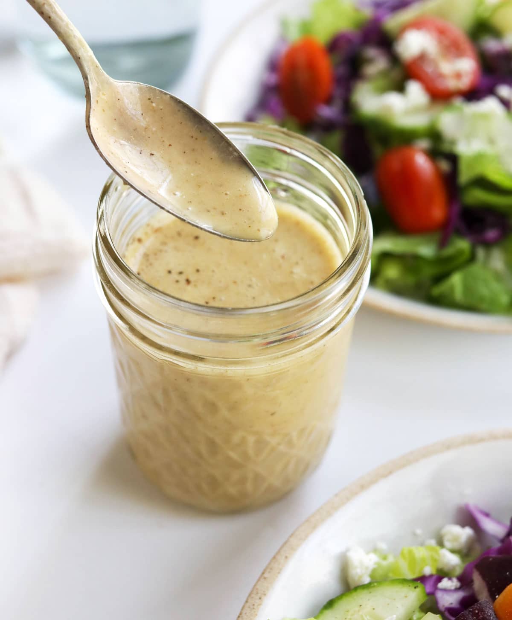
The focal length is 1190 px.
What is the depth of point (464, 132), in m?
0.412
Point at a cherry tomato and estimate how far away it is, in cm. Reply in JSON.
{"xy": [305, 78], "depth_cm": 43.1}
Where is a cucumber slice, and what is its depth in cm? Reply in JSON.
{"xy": [391, 117], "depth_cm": 42.0}
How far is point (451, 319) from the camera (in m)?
0.350
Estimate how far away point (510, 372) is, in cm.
35.9
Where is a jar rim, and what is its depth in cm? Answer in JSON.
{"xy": [310, 295], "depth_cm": 28.2}
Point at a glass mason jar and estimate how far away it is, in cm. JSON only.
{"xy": [227, 358], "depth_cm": 28.7}
